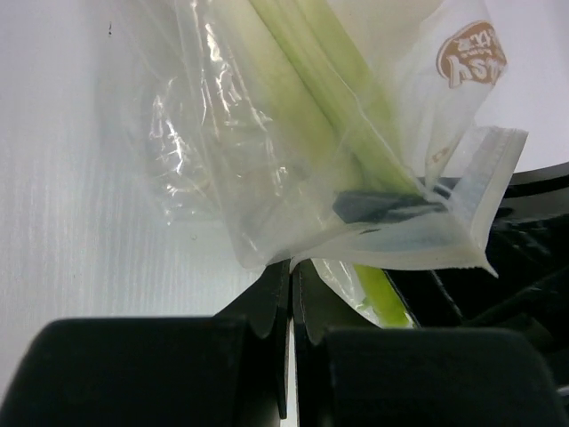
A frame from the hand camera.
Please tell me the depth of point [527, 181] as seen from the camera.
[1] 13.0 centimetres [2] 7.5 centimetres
[1] 13.0 centimetres
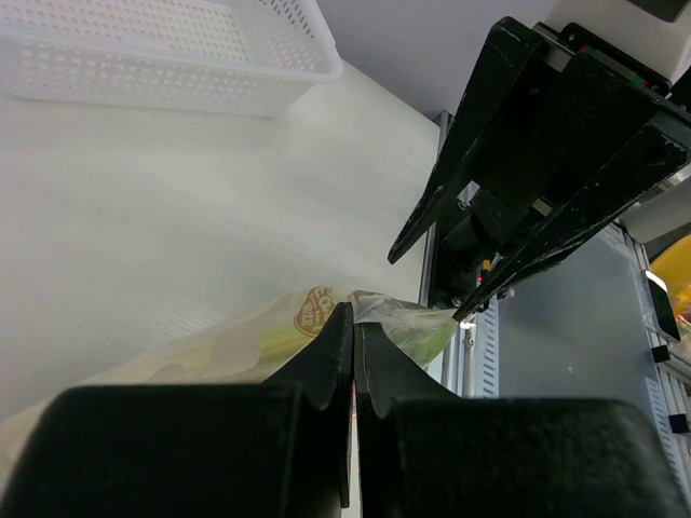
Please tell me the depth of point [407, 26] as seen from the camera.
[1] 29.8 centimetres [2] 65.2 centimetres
[2] 65.2 centimetres
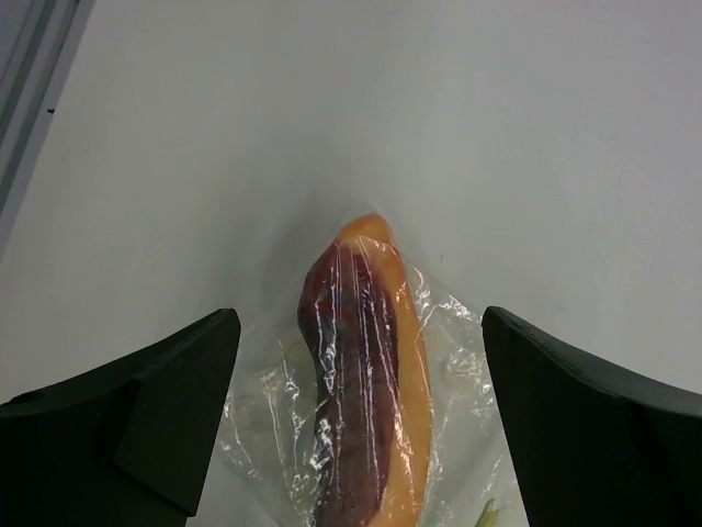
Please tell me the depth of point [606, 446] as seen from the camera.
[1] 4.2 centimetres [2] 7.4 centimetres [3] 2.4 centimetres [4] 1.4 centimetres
[2] 7.4 centimetres
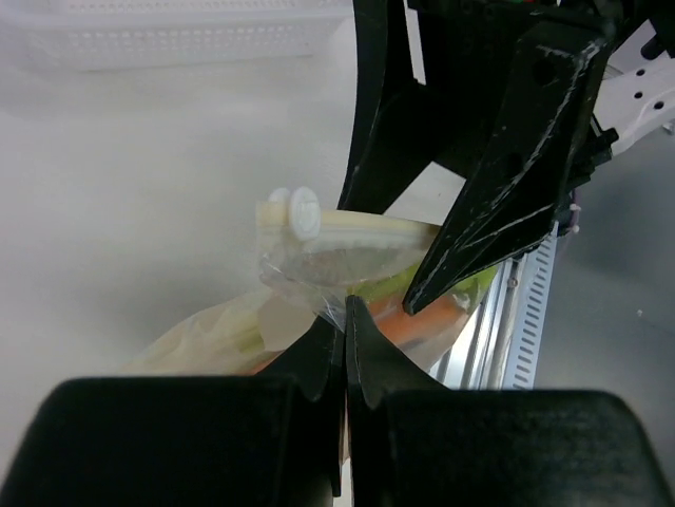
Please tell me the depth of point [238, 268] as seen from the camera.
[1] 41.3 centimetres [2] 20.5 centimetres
[1] 41.3 centimetres
